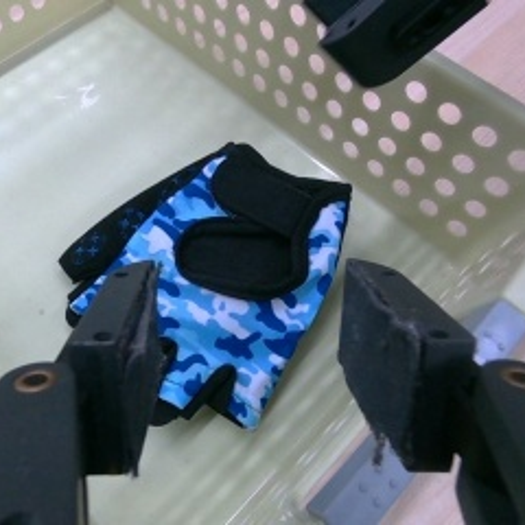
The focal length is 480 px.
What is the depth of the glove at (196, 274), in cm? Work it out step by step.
Real size ~ 10.4 cm
Edges: (99, 223), (304, 332)
Apparent size = sqrt((304 - 99)**2 + (332 - 223)**2) = 232 px
Distance = focal length * real size / apparent size = 480 * 10.4 / 232 = 21.5 cm
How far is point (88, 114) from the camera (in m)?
0.263
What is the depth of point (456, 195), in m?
0.199
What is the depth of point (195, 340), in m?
0.188
